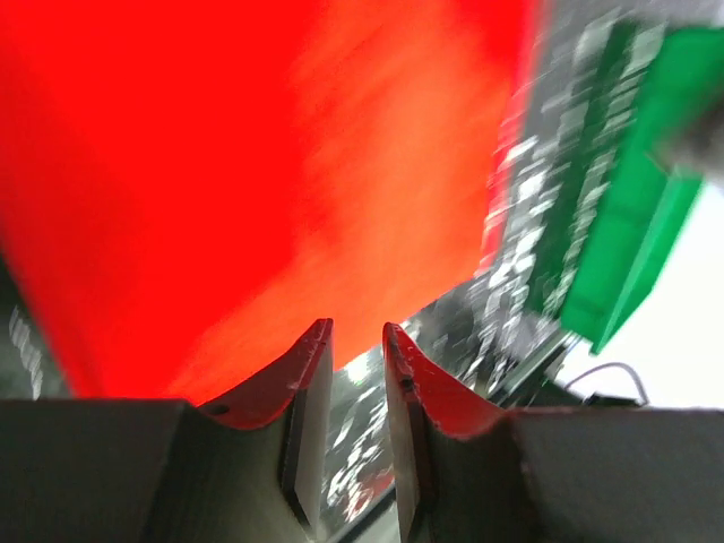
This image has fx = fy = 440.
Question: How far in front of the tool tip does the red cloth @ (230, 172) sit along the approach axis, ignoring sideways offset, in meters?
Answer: around 0.035 m

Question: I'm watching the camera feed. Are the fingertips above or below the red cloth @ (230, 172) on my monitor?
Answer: below

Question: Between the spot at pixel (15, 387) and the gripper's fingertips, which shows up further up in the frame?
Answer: the gripper's fingertips

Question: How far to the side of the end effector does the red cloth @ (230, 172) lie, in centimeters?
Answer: left: 4.1 cm

